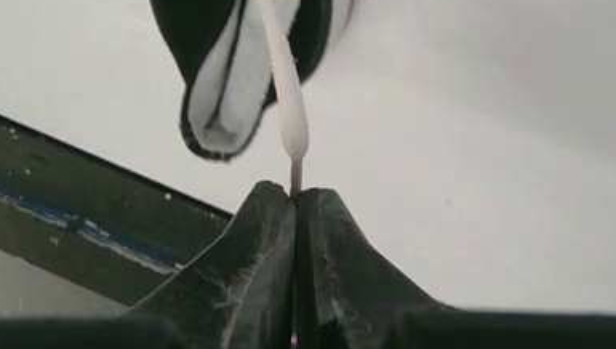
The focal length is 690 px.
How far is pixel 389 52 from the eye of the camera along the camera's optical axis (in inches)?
9.41

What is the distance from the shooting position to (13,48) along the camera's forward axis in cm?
30.2

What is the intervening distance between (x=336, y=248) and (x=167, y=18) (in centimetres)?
12.9

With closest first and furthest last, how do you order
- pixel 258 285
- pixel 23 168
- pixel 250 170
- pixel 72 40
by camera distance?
pixel 258 285 < pixel 72 40 < pixel 250 170 < pixel 23 168

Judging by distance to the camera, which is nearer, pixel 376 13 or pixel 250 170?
pixel 376 13

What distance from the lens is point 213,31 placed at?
7.74 inches

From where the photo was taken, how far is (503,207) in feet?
0.92

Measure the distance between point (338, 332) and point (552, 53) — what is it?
0.573 ft

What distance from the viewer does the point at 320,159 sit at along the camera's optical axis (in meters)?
0.29

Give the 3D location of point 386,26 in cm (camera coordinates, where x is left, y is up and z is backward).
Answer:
(-2.7, 5.1, -23.2)

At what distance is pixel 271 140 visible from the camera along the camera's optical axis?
29.4 cm

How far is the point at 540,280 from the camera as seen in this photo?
307 mm

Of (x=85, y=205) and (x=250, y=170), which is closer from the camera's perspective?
(x=250, y=170)

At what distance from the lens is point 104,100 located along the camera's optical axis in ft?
1.01

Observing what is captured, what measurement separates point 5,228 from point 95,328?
43.2 centimetres

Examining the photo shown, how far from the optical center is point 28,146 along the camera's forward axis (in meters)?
0.36

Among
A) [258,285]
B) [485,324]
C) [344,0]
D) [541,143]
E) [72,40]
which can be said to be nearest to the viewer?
[485,324]

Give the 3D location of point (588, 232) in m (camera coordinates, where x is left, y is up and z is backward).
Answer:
(-0.110, -0.023, -0.275)

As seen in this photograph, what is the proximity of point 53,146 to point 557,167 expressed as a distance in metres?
0.24

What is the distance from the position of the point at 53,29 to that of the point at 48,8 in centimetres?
1.1

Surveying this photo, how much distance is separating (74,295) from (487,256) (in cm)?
29.0

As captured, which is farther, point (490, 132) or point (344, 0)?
point (490, 132)

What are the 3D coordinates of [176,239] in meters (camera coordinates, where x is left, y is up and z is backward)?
(0.071, -0.034, -0.379)
